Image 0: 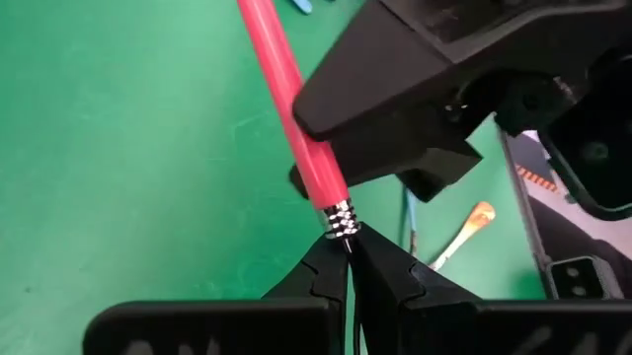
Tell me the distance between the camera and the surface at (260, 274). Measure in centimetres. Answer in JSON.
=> {"value_cm": 20.0}
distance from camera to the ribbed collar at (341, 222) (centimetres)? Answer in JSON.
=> {"value_cm": 8.4}
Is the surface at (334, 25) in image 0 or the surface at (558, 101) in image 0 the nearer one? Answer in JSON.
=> {"value": "surface at (558, 101) in image 0"}
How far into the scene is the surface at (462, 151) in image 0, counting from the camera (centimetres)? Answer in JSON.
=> {"value_cm": 12.7}
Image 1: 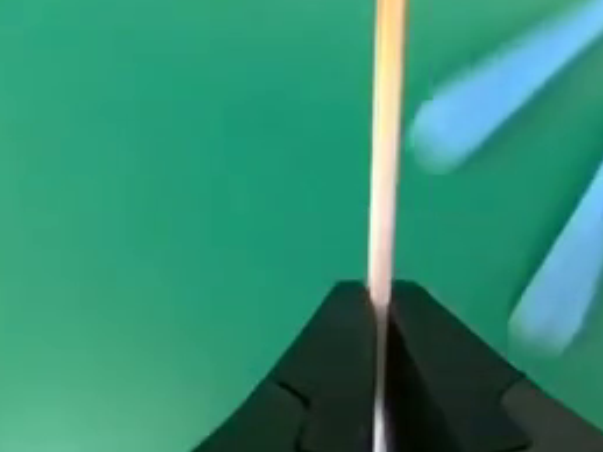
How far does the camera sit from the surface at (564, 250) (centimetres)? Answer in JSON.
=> {"value_cm": 22.8}
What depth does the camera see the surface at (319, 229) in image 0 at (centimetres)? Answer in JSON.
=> {"value_cm": 23.6}
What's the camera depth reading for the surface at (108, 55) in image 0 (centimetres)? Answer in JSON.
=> {"value_cm": 22.7}
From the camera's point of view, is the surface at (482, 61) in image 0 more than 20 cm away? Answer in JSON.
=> {"value": false}
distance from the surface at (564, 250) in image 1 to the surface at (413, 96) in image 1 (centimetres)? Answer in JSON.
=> {"value_cm": 6.5}
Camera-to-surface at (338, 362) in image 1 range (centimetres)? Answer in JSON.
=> {"value_cm": 7.9}
